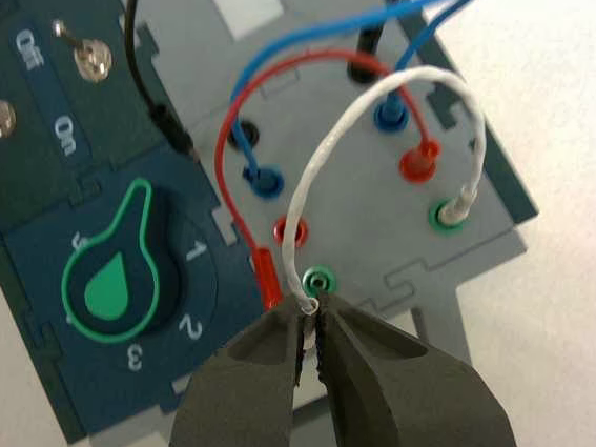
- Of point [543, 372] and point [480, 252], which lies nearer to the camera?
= point [480, 252]
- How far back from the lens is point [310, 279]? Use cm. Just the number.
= 18.0
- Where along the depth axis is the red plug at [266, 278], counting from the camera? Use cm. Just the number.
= 16.3
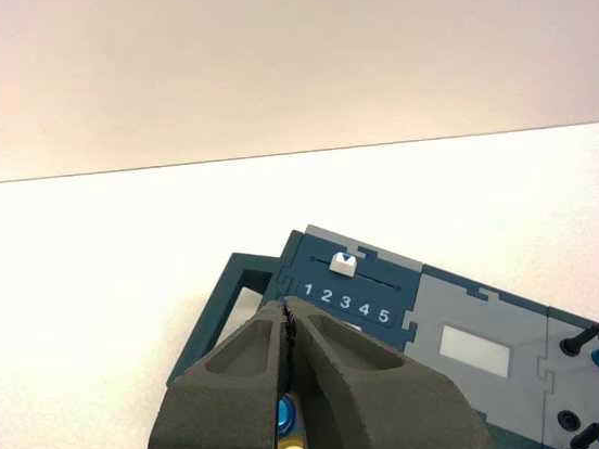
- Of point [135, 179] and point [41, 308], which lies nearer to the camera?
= point [41, 308]
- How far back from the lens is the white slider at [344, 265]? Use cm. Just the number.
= 37.0
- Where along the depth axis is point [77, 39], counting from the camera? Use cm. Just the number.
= 39.2
